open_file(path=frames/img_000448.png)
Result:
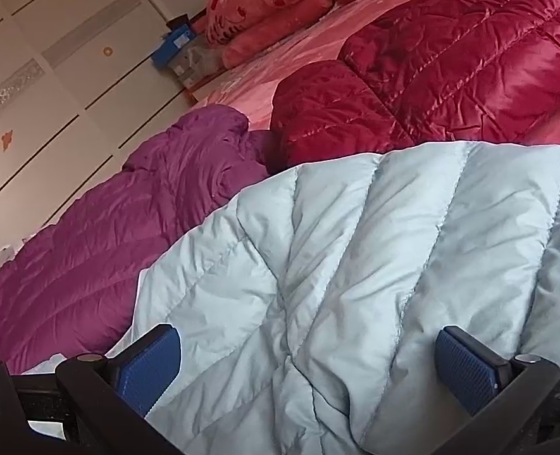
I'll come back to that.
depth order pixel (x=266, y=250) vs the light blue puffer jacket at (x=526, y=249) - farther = pixel (x=266, y=250)
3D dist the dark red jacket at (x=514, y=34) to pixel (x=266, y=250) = 0.194 metres
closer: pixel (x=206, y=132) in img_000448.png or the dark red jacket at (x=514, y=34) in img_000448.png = the dark red jacket at (x=514, y=34) in img_000448.png
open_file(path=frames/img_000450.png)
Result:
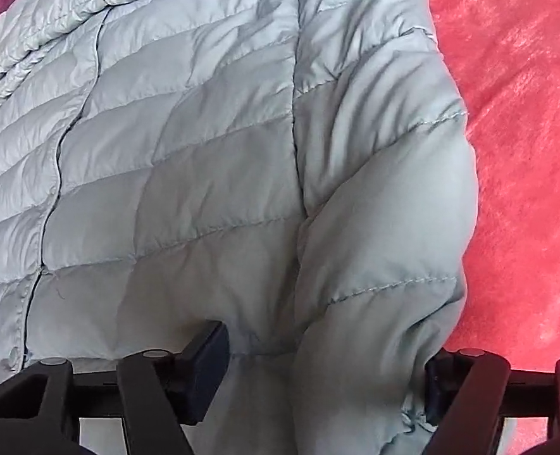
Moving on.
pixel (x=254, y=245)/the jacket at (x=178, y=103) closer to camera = pixel (x=254, y=245)
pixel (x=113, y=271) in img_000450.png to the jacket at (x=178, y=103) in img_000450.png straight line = 0.090 metres
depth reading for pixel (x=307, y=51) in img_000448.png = 0.956 metres
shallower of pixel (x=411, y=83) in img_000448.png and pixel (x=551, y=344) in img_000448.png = pixel (x=551, y=344) in img_000448.png
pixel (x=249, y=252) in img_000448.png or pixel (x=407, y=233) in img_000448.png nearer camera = pixel (x=407, y=233) in img_000448.png
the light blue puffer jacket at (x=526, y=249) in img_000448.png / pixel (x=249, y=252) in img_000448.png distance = 0.151 metres
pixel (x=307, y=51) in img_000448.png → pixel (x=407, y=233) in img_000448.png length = 0.875 metres
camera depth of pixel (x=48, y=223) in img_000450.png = 0.234 metres
